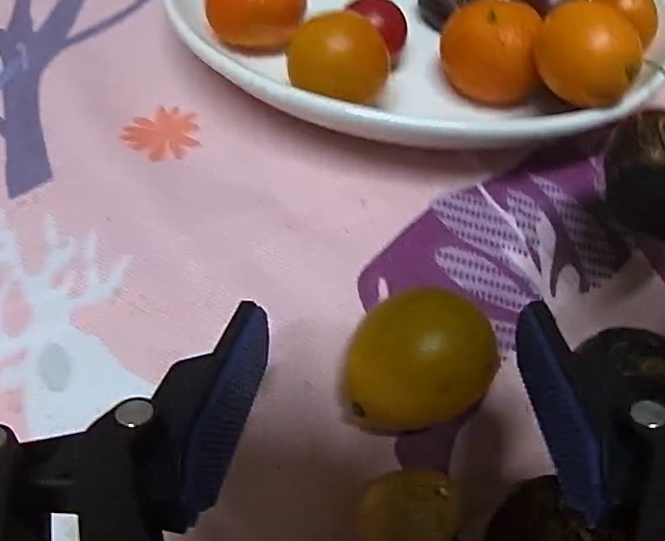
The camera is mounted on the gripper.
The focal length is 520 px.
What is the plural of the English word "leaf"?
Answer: The plural of "leaf" is "leaves".
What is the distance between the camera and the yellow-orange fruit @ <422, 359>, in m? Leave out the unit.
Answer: 0.122
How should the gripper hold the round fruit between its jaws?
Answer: It should close slowly and squeeze gently so the fruit doesn't get bruised.
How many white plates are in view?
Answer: There is one white plate.
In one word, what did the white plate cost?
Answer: Unknown
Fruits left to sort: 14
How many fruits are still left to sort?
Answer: 14 fruits
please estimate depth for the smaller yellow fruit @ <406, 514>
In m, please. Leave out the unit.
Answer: 0.114
